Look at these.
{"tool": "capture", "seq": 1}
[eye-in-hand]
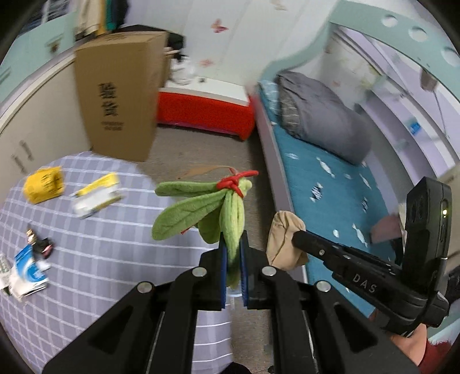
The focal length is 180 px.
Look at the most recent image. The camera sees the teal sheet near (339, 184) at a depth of 101.9 cm.
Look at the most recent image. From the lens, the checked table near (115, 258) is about 22.5 cm away.
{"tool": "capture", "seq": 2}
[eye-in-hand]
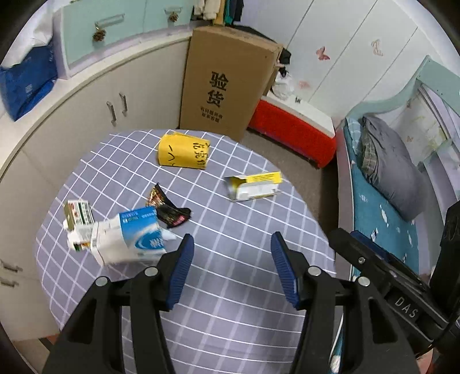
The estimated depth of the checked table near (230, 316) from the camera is 22.6 cm.
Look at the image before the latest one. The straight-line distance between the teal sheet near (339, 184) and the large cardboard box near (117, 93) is 142.6 cm.
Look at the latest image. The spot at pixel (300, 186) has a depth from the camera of 135.2 cm.
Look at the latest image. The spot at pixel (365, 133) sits 106.7 cm from the camera.
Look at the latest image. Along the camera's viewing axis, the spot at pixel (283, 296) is 26.0 cm out.
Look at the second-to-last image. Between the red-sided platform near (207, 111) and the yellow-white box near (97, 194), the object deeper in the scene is the red-sided platform.
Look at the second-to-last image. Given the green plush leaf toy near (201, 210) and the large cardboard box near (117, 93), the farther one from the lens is the large cardboard box.
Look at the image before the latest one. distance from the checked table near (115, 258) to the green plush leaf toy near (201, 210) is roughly 21.7 cm
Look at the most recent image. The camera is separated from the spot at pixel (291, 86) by 117.7 cm.
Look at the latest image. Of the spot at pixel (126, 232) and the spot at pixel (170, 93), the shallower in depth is the spot at pixel (126, 232).
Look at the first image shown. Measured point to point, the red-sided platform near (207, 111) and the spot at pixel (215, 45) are 58.7 cm apart.
